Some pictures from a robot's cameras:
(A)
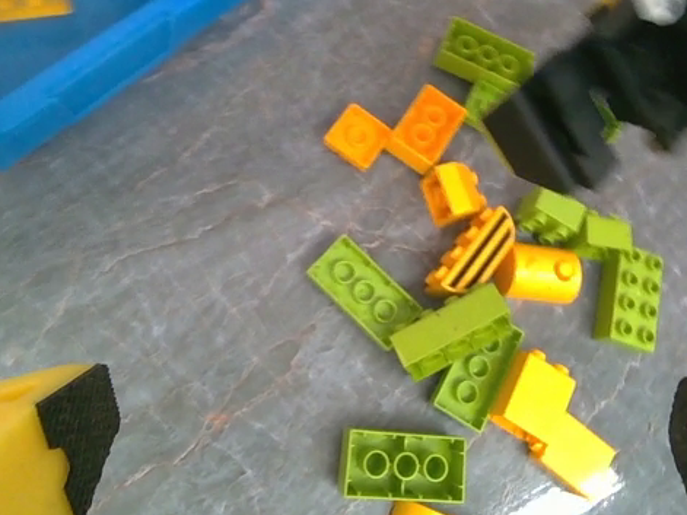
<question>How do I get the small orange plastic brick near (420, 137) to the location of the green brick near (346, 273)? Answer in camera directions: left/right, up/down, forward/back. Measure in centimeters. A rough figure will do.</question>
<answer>left by 4; down by 8; back by 3</answer>
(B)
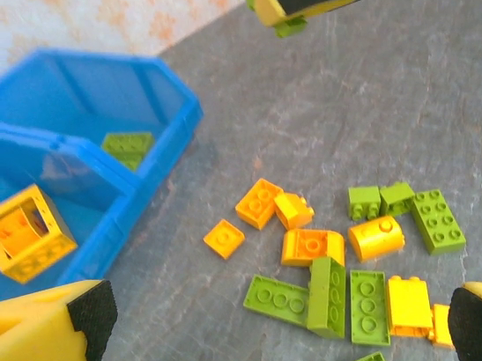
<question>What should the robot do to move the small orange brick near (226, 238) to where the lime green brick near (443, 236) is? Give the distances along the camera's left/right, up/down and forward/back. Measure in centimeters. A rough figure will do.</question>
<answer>right by 22; up by 1; back by 4</answer>
